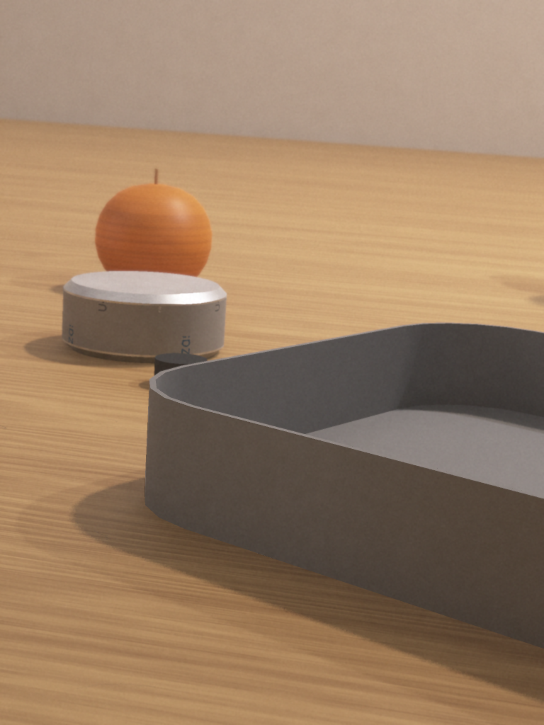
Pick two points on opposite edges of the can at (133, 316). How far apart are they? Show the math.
True size: about 8.3 cm
Opposite edges: (62, 313), (225, 320)
Size in pixels = sqrt((225 - 62)^2 + (320 - 313)^2) = 163 px
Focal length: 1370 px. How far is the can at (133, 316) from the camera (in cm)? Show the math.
Distance from the camera = focal length * true size / size in pixels = 1370 * 8.3 / 163 = 69.8 cm
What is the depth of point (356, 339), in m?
0.576
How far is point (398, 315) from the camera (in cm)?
87.6
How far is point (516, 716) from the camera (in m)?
0.325
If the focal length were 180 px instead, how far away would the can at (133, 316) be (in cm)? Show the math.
Distance from the camera = focal length * true size / size in pixels = 180 * 8.3 / 163 = 9.2 cm
